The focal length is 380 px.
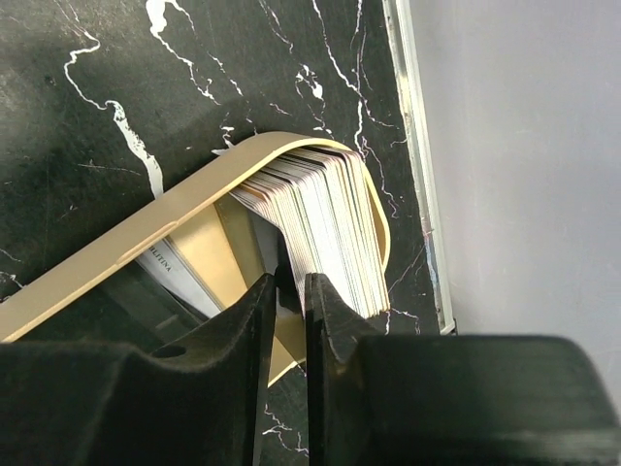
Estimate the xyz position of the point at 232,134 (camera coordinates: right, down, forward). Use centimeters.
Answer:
(-3.8, -4.9, 18.3)

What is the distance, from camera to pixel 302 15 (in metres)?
0.181

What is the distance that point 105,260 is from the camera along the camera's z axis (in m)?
0.131

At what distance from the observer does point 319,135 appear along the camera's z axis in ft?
0.684

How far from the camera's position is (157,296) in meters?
0.186

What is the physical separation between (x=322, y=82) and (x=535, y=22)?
0.352 feet

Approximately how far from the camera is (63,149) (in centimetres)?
15.0

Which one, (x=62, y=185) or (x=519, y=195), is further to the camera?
(x=519, y=195)

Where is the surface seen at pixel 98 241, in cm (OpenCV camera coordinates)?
(-8.5, 0.2, 15.2)

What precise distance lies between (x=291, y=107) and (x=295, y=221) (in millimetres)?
76

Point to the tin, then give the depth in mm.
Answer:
(116, 248), 135 mm

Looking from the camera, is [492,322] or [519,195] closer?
[519,195]

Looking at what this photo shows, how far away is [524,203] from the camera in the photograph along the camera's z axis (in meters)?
0.249

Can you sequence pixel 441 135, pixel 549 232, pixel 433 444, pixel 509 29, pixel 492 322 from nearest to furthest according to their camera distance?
pixel 433 444
pixel 509 29
pixel 549 232
pixel 441 135
pixel 492 322

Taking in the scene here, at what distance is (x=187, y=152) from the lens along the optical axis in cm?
17.5

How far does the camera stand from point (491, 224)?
286mm

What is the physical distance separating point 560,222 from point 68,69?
268 mm

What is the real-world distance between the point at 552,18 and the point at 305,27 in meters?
0.117
